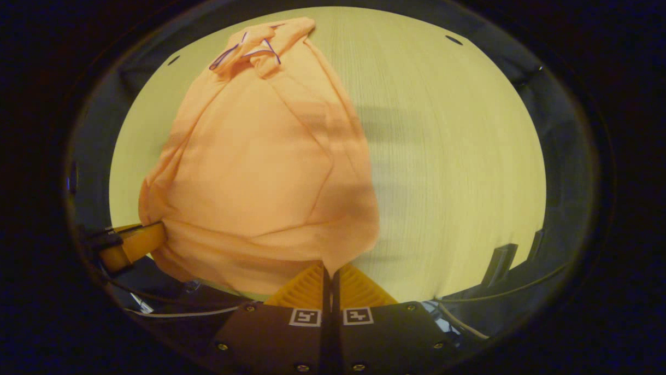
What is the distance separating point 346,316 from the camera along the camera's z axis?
6.0 centimetres

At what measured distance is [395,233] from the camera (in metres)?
0.161

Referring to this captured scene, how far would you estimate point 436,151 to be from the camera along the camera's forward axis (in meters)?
0.166

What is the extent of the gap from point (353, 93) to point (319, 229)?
0.170 m

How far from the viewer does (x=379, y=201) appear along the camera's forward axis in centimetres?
16.3

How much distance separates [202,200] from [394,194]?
20.7cm

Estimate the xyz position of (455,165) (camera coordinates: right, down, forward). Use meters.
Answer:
(0.141, -0.029, 0.165)

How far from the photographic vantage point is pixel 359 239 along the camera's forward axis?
0.506ft

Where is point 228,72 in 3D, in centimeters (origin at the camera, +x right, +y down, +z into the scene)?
(-14.6, -18.4, 16.1)

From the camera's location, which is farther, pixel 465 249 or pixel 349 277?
pixel 465 249

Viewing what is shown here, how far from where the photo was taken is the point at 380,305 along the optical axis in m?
0.073

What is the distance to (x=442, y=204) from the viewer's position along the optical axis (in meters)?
0.162

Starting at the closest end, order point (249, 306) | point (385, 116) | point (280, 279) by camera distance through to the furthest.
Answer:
point (249, 306)
point (280, 279)
point (385, 116)

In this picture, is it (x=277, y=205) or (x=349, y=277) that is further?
(x=277, y=205)

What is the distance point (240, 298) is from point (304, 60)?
0.357 m

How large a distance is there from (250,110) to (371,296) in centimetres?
22.4

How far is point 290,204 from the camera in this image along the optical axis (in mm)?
159
